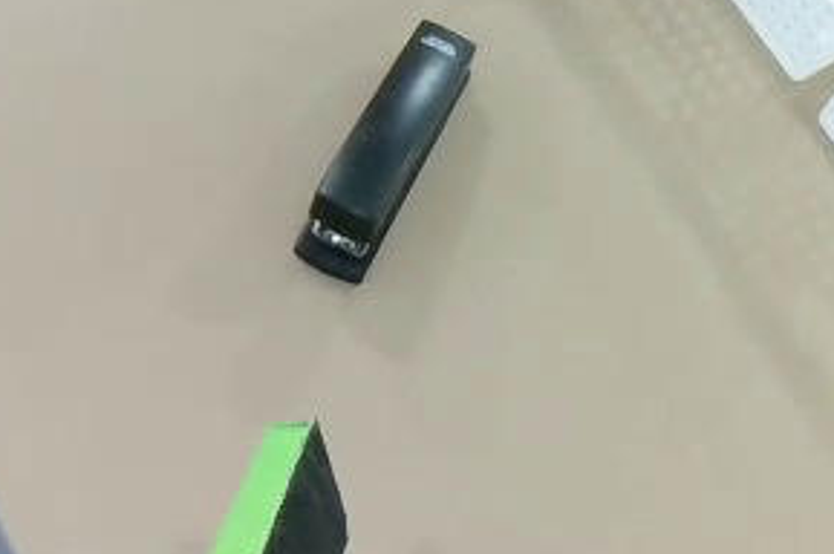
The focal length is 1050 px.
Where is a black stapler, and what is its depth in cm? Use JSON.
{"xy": [365, 186], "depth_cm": 40.9}
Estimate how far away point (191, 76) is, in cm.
46.9
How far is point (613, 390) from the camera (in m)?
0.451
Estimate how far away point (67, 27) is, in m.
0.463
